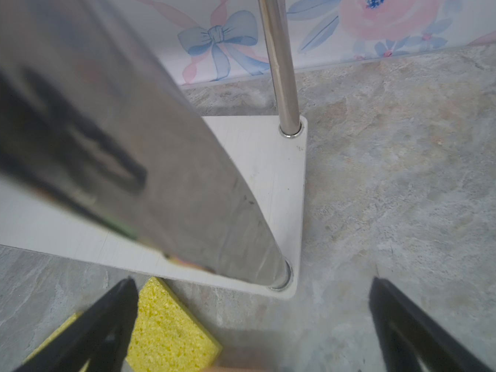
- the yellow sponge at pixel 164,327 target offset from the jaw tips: 4.3 in to the left, then 8.4 in down, then 4.3 in forward
